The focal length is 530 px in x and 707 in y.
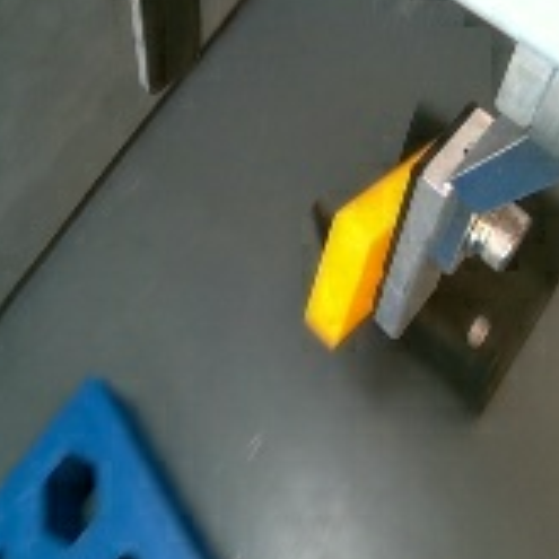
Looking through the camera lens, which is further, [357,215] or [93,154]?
[93,154]

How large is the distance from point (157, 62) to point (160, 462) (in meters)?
0.254

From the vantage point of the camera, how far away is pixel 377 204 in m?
0.253

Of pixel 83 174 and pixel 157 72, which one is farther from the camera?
pixel 83 174

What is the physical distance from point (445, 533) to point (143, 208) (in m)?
0.295

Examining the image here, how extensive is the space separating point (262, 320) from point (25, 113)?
24.3cm

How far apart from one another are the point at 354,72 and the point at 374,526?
0.267 meters

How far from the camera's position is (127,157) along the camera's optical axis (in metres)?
0.471

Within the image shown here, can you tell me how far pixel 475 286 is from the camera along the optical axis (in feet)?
1.164

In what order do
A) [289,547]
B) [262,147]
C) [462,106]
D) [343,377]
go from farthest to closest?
[262,147] > [462,106] > [343,377] > [289,547]

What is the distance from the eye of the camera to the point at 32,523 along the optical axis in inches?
12.71

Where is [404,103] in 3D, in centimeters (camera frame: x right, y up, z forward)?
(9.7, 10.4, 42.2)

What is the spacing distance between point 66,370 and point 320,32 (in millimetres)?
305

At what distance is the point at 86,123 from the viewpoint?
451 mm

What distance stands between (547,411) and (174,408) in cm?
24.2

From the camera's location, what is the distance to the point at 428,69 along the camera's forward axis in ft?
1.403

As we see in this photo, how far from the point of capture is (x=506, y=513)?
1.033 ft

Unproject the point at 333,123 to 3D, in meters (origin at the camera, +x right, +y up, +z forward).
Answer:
(0.043, 0.094, 0.431)

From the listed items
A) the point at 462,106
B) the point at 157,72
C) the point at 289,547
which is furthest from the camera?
the point at 462,106

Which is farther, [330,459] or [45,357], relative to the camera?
[45,357]

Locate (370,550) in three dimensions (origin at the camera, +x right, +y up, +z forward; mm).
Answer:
(55, -122, 324)

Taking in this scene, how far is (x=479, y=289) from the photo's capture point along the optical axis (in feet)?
1.159

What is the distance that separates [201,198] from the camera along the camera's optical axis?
43.8cm
